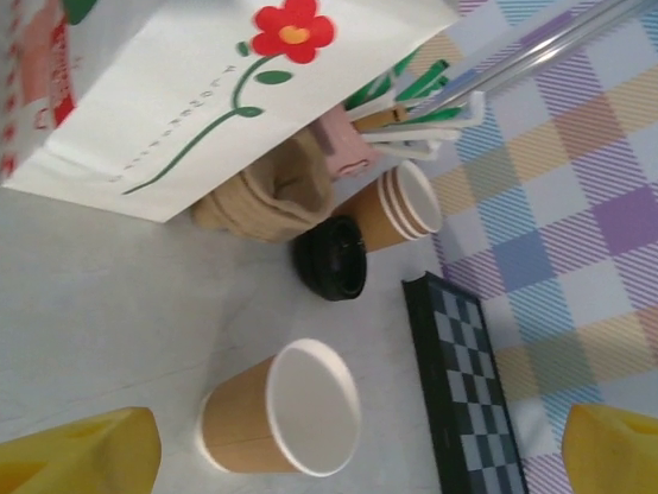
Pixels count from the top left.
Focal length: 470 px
Q1. Suppose the image were accidentally flipped left-to-right. On which side of centre would the white paper bag seen at [154, 80] then be, right or left?
a. right
b. left
A1. a

Q2. Which vertical edge of the frame is the closest one to the white paper bag seen at [154, 80], left or right?
a. right
b. left
A2. b

